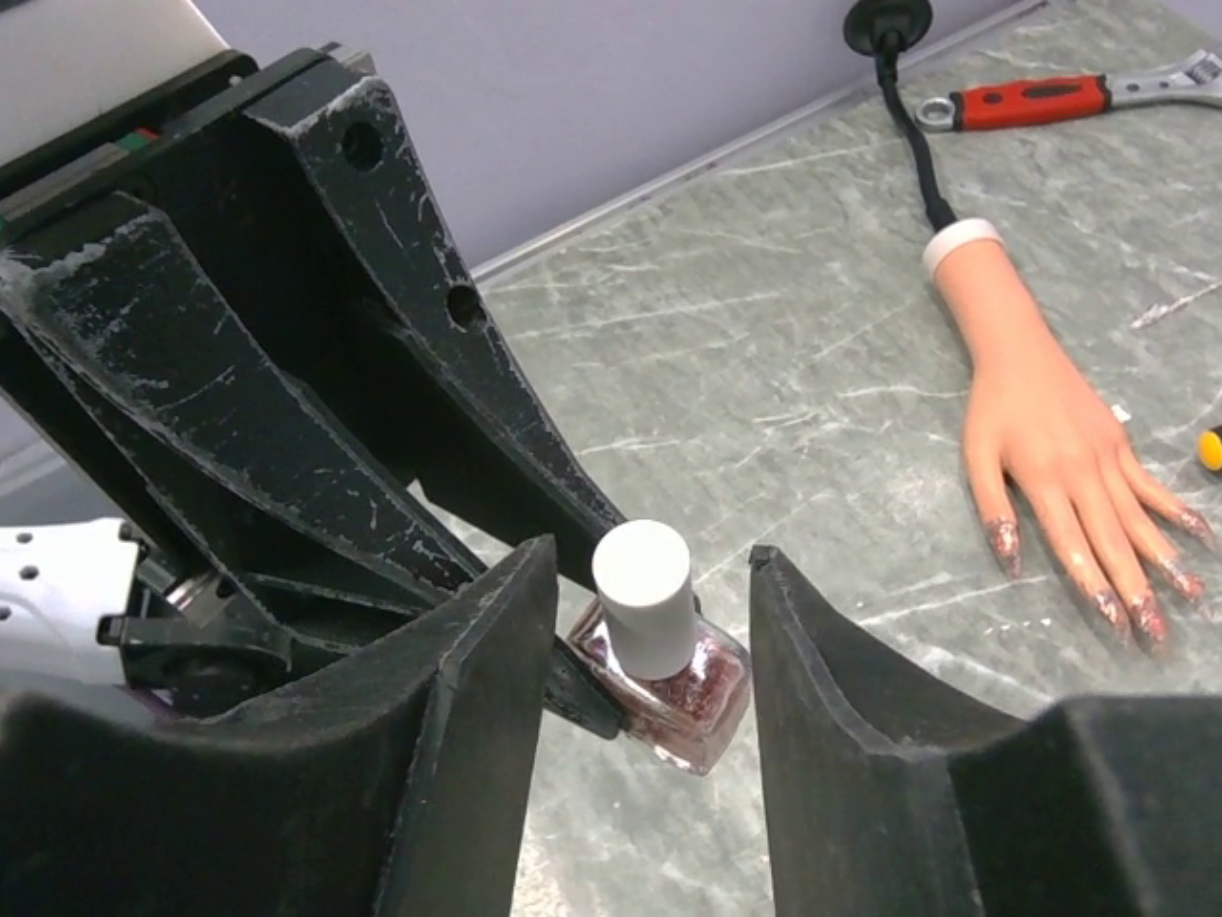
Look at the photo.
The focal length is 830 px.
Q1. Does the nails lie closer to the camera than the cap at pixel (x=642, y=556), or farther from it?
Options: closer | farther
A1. farther

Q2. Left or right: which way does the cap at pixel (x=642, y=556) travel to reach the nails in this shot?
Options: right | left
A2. right

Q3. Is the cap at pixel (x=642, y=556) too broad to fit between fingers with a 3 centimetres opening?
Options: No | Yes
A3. No

